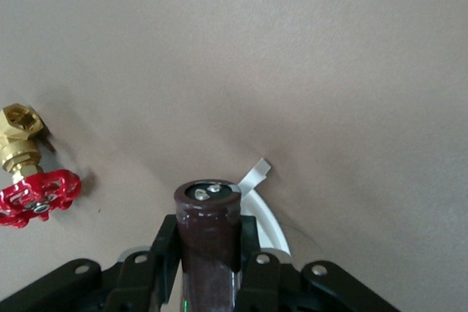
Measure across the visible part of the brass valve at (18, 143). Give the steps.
Real size ≈ 3.6 cm
Opposite edges: (1, 164), (40, 119)
Size in the image = √((40 - 1)² + (164 - 119)²) = 60 px
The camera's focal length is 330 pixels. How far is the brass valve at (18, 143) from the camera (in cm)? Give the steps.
Distance = focal length · real size / size in the image = 330 · 3.6 / 60 = 19.8 cm
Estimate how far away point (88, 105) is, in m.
0.211
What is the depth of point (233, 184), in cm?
15.1
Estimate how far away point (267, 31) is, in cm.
17.5
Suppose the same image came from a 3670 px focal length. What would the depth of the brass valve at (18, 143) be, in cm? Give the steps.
Distance = focal length · real size / size in the image = 3670 · 3.6 / 60 = 220.2 cm
